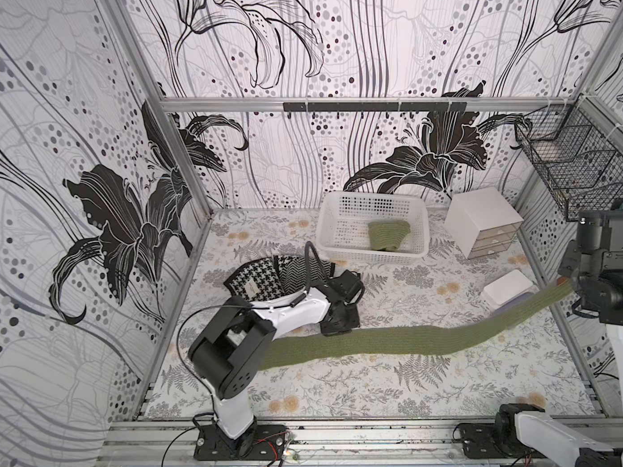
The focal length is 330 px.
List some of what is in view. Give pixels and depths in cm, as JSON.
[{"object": "white plastic laundry basket", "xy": [352, 226], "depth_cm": 117.8}, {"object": "white mini drawer cabinet", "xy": [481, 221], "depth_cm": 101.0}]
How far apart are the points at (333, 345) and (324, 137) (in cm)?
63.8
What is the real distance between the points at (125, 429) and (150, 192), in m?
0.61
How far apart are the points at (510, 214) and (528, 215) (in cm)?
23.9
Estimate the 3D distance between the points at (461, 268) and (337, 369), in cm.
51.7
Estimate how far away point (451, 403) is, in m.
0.81
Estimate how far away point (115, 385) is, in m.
0.80
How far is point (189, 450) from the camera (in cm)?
74.1
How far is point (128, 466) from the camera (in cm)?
72.8
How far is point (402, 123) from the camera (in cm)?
101.0
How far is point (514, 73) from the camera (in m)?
0.90
